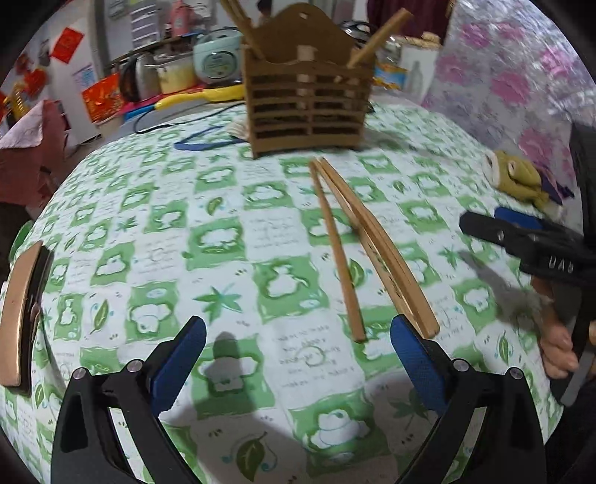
Query: Can you tell me which is farther away, pixel (315, 417) or pixel (145, 97)?
Result: pixel (145, 97)
Query: How far is pixel (159, 118) from where the picture was taken (inches)? Number only.
Result: 16.6
Query: camera distance: pixel (487, 177) less than pixel (348, 262)? (yes/no)
Result: No.
